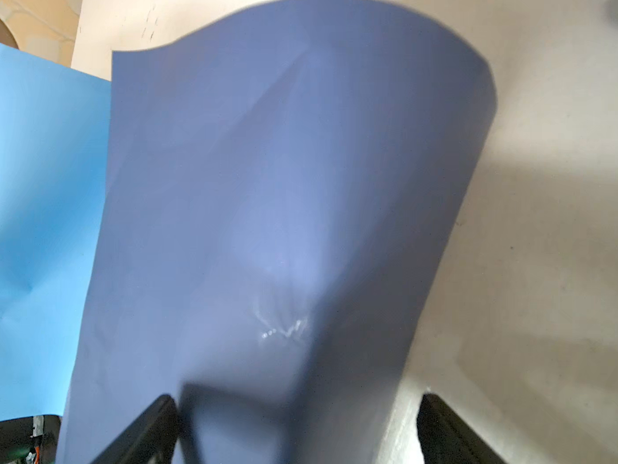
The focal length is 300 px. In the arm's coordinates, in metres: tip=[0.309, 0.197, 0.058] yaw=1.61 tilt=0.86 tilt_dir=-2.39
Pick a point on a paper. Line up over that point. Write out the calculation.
Paper: pixel (13, 117)
Going straight down, the gripper lands at: (366, 372)
Error right in the picture ≈ -0.142 m
Error up in the picture ≈ 0.119 m
Picture right, in the arm's axes = (cos(yaw), sin(yaw)) = (cos(1.61), sin(1.61)) = (-0.039, 0.999)
Picture up, in the arm's axes = (-sin(yaw), cos(yaw)) = (-0.999, -0.039)
Move = error right * picture right + error up * picture up = -0.142 * (-0.039, 0.999) + 0.119 * (-0.999, -0.039) = (-0.113, -0.146) m
Goal = tip + move = (0.309, 0.197) + (-0.113, -0.146) = (0.196, 0.051) m
Length of the move = sqrt((-0.113)^2 + (-0.146)^2) = 0.185 m
Lined up before moving (within 0.02 m)? 0.185 >= 0.02, so no
